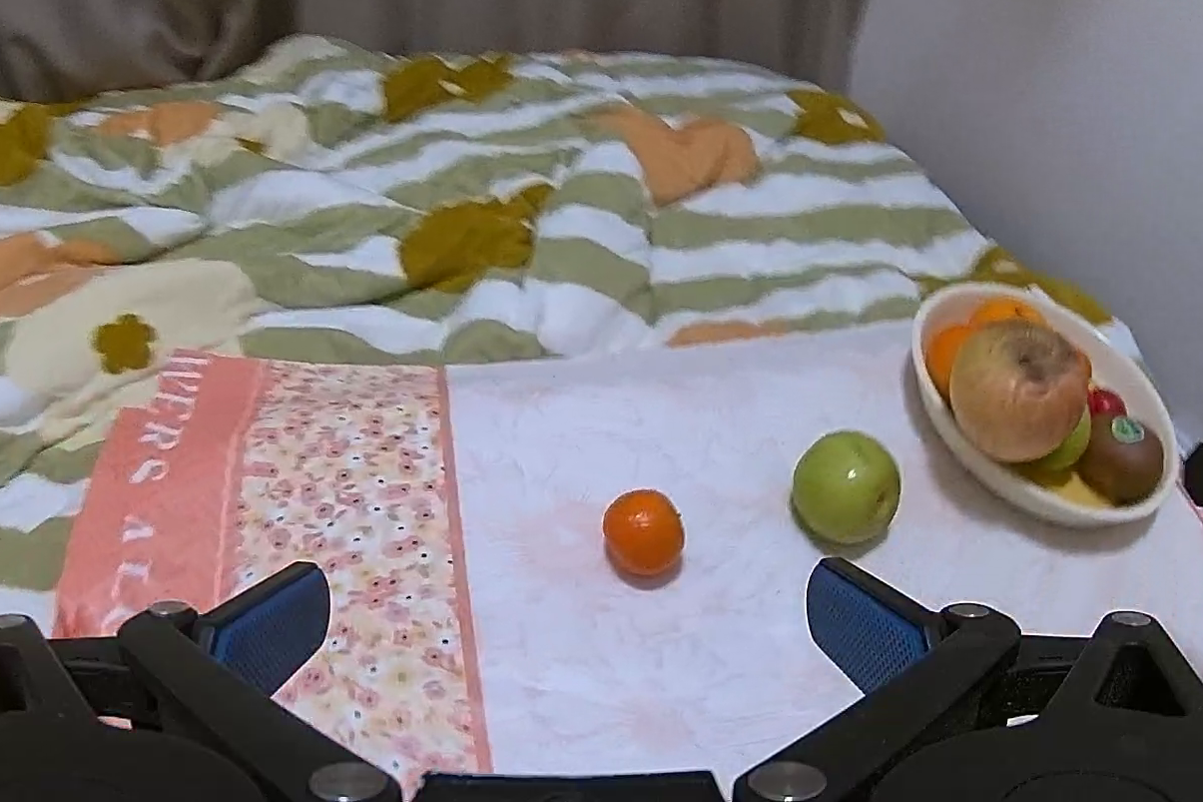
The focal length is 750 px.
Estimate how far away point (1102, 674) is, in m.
0.072
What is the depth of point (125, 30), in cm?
101.8
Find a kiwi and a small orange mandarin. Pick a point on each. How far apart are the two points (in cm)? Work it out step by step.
Kiwi: pixel (1125, 457), depth ~ 34.0 cm
Small orange mandarin: pixel (643, 529), depth ~ 31.1 cm
Gap across the image ~ 28.8 cm
Depth gap = 34.0 - 31.1 = 2.9 cm
Straight-line distance = sqrt(gap across the image**2 + depth gap**2) = sqrt(28.8**2 + 2.9**2) = 28.9 cm
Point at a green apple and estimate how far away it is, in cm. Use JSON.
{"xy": [848, 479], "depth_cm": 31.8}
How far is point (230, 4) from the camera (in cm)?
103.7
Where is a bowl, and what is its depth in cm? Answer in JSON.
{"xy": [953, 304], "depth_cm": 43.8}
